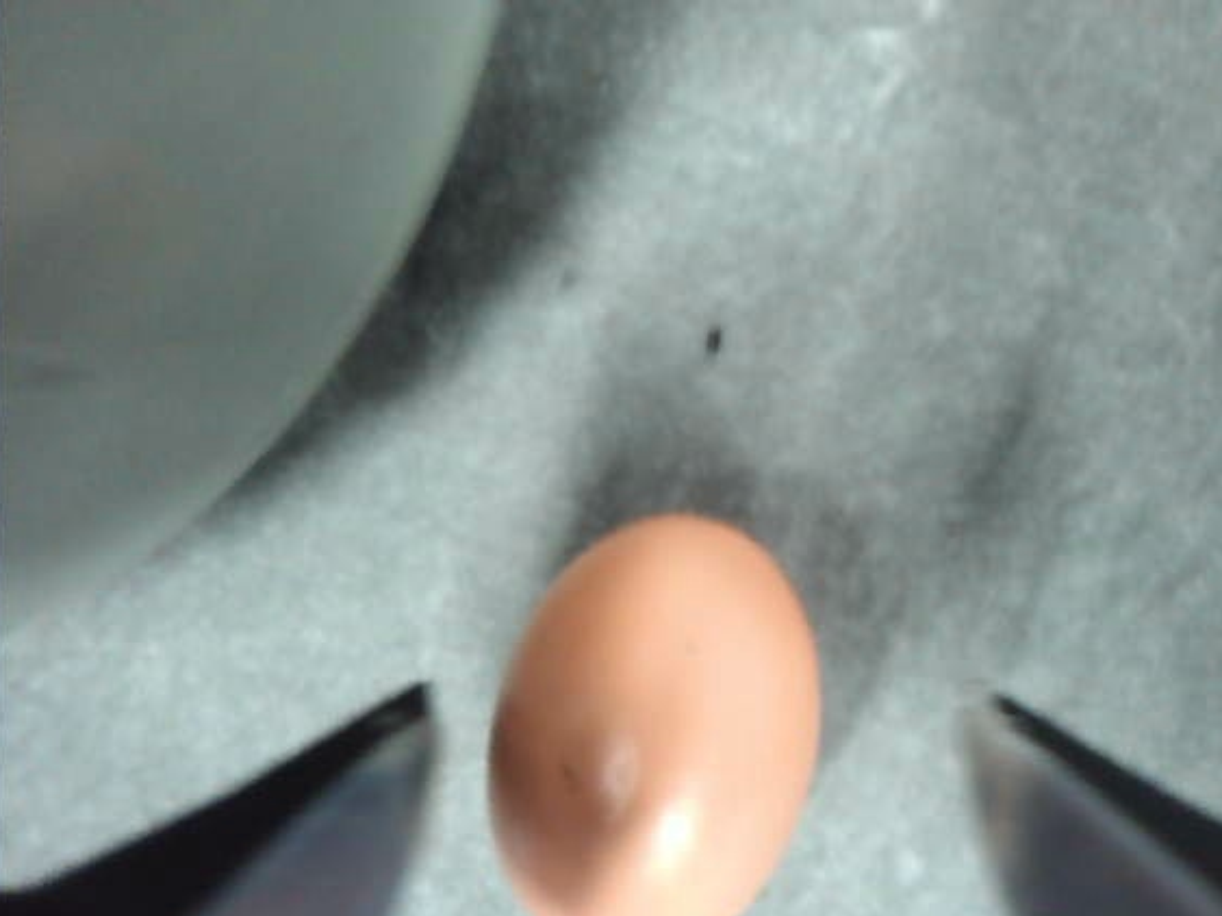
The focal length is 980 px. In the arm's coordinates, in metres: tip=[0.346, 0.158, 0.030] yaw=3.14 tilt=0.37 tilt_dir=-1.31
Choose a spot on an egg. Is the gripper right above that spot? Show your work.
Egg: at (658, 706)
Spot straight below the gripper: (702, 706)
Gap right in the picture ≈ -0.004 m
Gap up in the picture ≈ 0.003 m
Picture right, in the arm's axes = (cos(yaw), sin(yaw)) = (cos(3.14), sin(3.14)) = (-1.000, 0.002)
Picture up, in the arm's axes = (-sin(yaw), cos(yaw)) = (-0.002, -1.000)
Move = gap right · picture right + gap up · picture up = -0.004 · (-1.000, 0.002) + 0.003 · (-0.002, -1.000) = (0.004, -0.003) m
Target = tip + move = (0.346, 0.158) + (0.004, -0.003) = (0.350, 0.155) m
Distance to move = √(0.004² + (-0.003)²) = 0.005 m
Lined up (within 0.02 m)? 0.005 < 0.02, so yes
